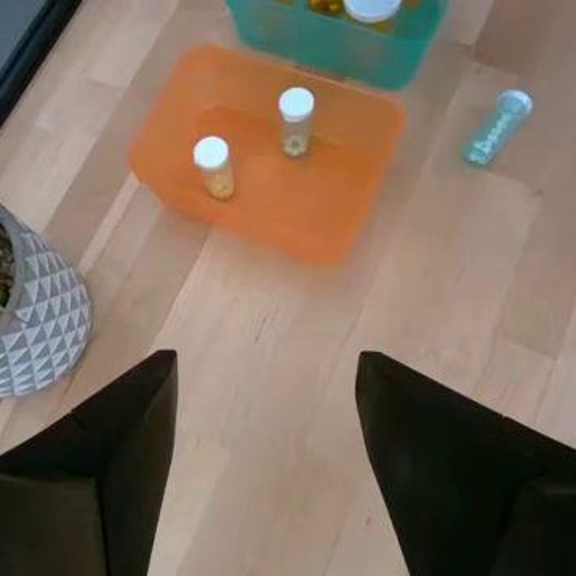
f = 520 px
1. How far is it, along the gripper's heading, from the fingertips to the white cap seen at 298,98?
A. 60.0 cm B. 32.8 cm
B
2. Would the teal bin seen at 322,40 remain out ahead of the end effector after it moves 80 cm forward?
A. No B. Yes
A
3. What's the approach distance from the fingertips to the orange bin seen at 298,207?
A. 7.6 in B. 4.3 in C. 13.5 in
C
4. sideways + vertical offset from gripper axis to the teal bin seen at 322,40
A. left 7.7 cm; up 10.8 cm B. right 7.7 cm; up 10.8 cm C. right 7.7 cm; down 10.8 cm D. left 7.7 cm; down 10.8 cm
B
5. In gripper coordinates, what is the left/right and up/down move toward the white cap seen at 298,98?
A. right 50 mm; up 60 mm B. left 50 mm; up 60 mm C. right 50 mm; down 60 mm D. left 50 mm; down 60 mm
A
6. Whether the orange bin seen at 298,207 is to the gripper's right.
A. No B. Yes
B
